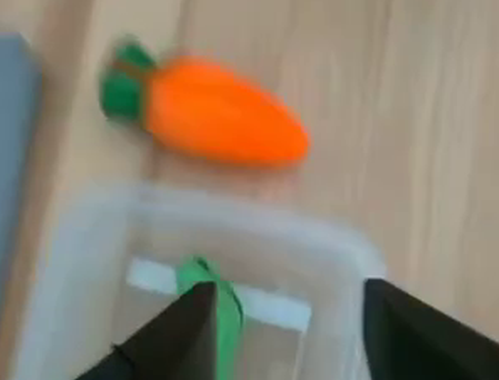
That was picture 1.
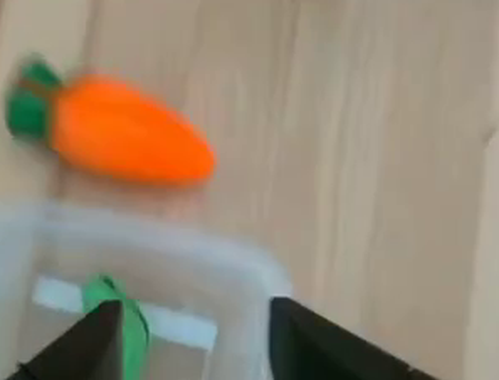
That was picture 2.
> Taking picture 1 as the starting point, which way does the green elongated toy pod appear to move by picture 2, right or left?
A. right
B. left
B
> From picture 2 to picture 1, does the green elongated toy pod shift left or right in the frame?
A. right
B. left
A
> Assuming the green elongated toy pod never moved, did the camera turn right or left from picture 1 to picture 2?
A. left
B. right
B
